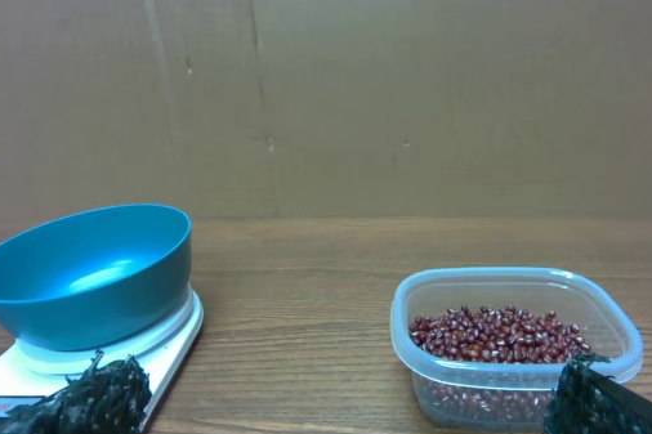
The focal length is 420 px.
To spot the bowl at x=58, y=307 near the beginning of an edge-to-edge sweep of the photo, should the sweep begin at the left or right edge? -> left
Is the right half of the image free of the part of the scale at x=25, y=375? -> yes
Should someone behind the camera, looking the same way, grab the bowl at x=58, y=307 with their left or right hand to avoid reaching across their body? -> left
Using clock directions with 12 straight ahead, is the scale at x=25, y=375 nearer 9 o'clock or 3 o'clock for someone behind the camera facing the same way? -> 9 o'clock
